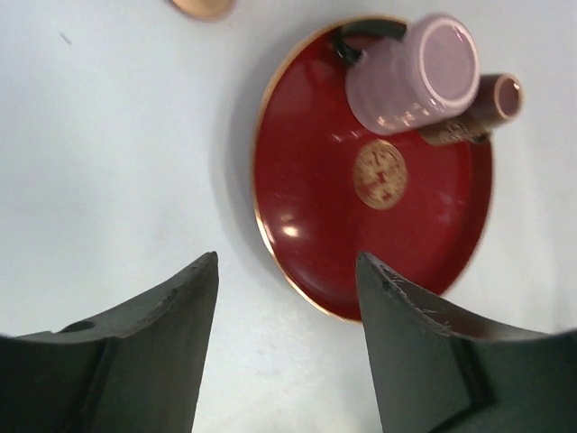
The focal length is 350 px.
Q1. Along the approach vector, what's the offset from the TCP to the red plate seen at (341, 189), in cm? Answer in JSON.
A1. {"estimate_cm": 16.4}

Q2. Give me the side offset to the red plate seen at (341, 189), measured from the fingertips. Report lengths in cm. Answer in JSON. Use signs: + is left.
A2. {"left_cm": -5.2}

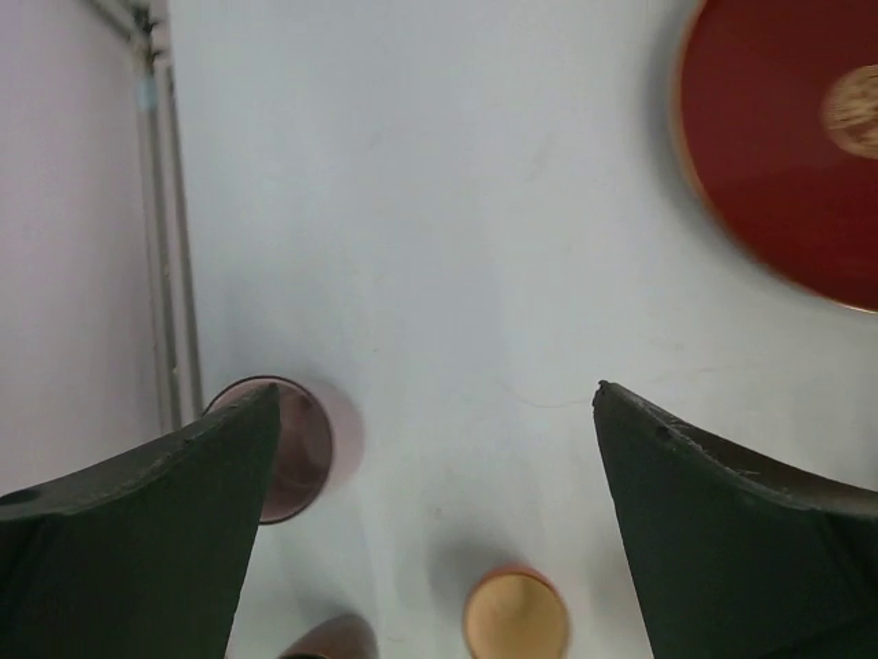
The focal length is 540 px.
Q3. Along the approach vector, what's the offset from the TCP to the round red tray seen at (775, 113), in cm? Answer in JSON.
A3. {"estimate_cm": 28.9}

Q4. Give me the side offset to the round red tray seen at (775, 113), measured from the fingertips. Report lengths in cm. Answer in JSON. Count left as positive.
A4. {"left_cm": -24.6}

